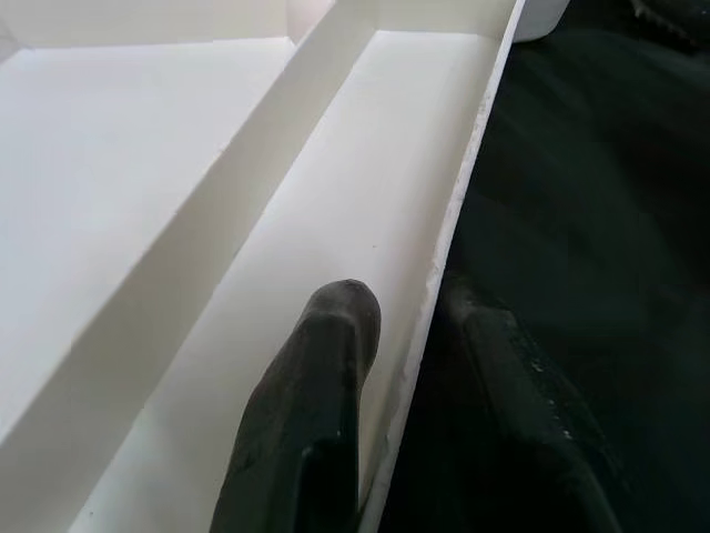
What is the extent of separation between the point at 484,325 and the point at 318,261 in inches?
3.34

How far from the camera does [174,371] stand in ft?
0.423

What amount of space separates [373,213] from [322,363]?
0.321 feet

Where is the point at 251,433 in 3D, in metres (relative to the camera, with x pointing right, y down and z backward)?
(-0.015, 0.023, -0.063)

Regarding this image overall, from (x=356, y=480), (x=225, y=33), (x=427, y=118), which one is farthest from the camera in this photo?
(x=225, y=33)

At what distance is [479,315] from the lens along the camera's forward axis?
7.1 cm

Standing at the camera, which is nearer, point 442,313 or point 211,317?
point 442,313

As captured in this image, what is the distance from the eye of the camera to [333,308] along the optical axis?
7.9cm

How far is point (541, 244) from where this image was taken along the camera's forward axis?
0.140 m

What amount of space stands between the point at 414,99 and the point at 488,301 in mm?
136

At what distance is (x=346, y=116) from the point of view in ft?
0.620

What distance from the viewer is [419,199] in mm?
154

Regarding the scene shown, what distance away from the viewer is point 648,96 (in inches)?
7.58

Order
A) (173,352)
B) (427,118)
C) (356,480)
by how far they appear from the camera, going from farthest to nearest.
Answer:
(427,118)
(173,352)
(356,480)

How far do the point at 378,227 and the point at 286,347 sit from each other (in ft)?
0.273

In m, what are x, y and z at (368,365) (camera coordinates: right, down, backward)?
(0.002, 0.018, -0.080)

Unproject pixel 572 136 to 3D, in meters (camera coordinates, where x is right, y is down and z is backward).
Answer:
(0.083, -0.051, -0.174)

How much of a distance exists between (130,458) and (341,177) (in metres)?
0.112

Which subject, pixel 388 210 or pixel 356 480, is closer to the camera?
pixel 356 480

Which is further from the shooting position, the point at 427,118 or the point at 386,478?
the point at 427,118

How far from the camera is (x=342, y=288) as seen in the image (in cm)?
9.1

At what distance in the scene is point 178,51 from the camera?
243 millimetres

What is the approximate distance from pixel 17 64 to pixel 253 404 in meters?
0.304
